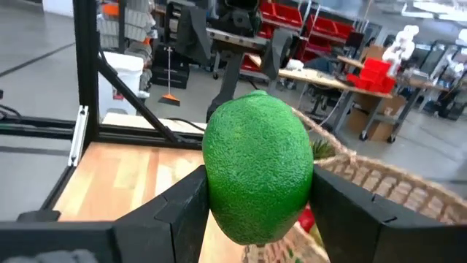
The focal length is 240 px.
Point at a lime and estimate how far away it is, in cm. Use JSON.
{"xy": [257, 166], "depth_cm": 8.7}
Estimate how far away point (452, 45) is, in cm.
421.8
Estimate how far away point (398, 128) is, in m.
3.410
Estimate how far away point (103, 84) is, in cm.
206.2
